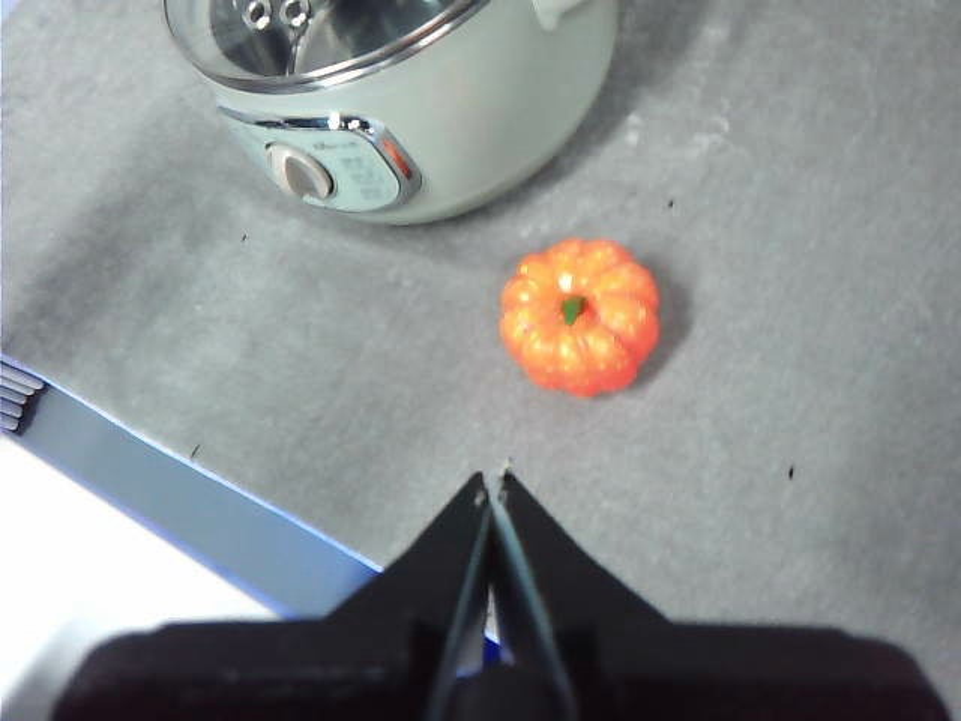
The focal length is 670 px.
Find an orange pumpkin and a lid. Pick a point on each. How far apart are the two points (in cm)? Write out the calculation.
Orange pumpkin: at (578, 322), depth ≈ 32.5 cm
Lid: at (268, 45), depth ≈ 45.1 cm
Difference across the image ≈ 26.9 cm
Depth difference = 45.1 - 32.5 = 12.6 cm
Distance = √(difference across the image² + depth difference²) = √(26.9² + 12.6²) = 29.7 cm
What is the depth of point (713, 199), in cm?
38.6
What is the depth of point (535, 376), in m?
0.341
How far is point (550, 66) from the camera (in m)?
0.356
